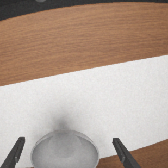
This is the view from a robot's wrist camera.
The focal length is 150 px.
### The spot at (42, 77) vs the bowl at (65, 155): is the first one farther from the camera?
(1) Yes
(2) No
2

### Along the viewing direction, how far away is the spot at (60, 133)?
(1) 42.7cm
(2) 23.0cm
2

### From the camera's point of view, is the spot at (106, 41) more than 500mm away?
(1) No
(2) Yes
1

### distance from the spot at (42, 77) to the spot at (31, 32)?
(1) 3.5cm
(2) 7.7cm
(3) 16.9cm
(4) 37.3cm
2

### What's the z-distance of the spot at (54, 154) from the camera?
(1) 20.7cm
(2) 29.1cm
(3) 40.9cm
2

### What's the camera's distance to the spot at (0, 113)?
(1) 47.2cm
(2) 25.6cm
2

